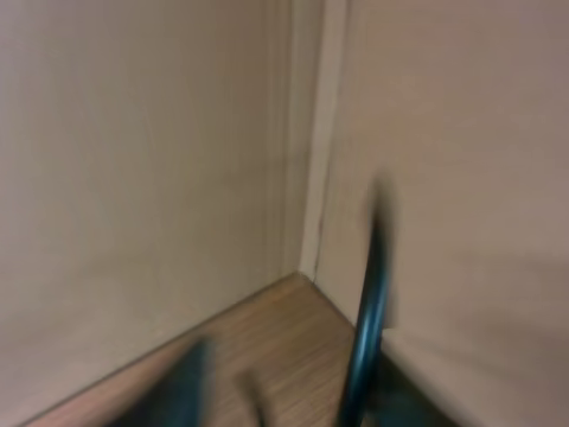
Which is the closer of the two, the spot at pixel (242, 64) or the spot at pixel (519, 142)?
the spot at pixel (519, 142)
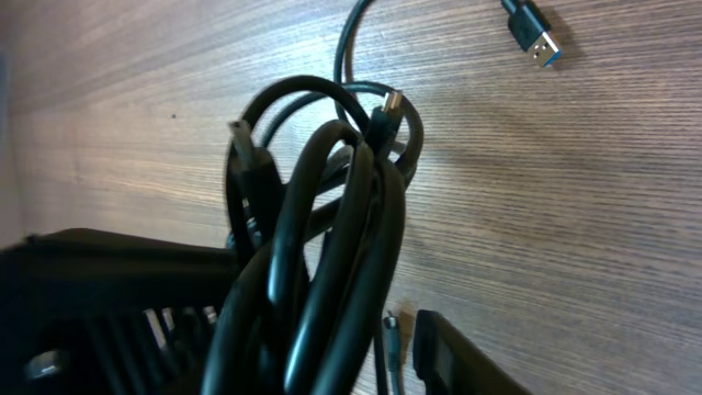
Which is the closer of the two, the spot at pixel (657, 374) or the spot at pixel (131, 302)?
the spot at pixel (131, 302)
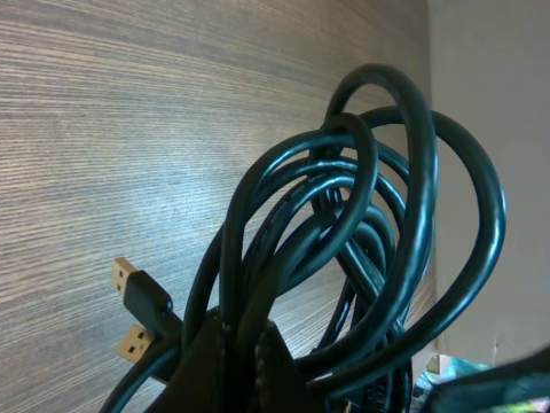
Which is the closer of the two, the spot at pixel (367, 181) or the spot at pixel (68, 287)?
the spot at pixel (367, 181)
